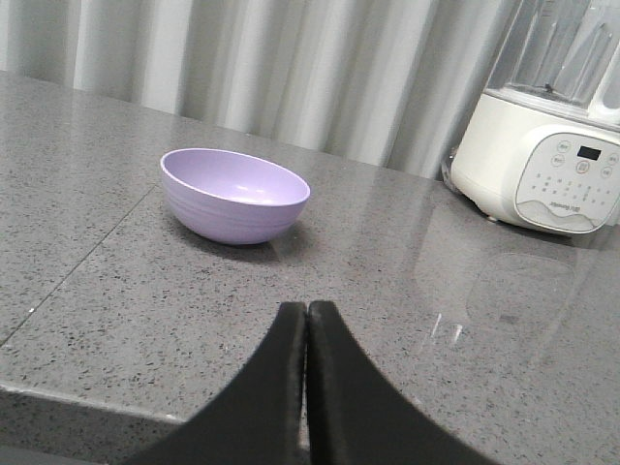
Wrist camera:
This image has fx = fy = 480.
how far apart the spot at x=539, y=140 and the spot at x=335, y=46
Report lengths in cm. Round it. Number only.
36

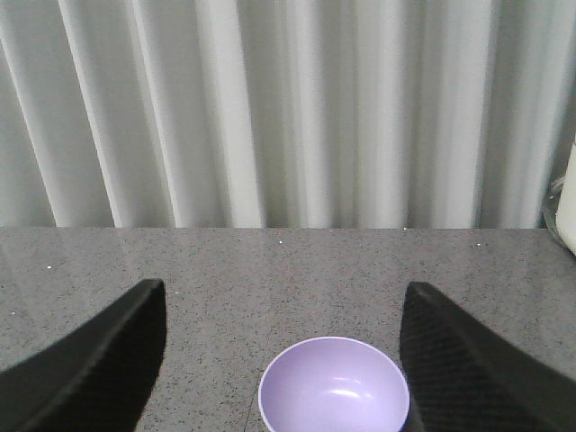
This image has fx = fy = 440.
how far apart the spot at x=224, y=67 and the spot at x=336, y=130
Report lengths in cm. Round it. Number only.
21

